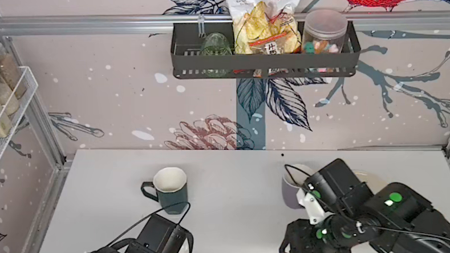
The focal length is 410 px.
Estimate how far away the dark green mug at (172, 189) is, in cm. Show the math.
Actual size ≈ 11.5 cm
Endpoints: (154, 174), (189, 204)
Size in the image = √((189 − 154)² + (204 − 174)²) = 46 px
Distance = focal length × actual size ÷ size in the image = 410 × 11.5 ÷ 46 = 102.5 cm
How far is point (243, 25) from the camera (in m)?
0.856
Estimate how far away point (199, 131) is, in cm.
123.1
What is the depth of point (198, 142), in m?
1.256
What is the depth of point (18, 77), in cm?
88.2
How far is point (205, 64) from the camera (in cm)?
88.2
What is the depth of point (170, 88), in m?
1.127
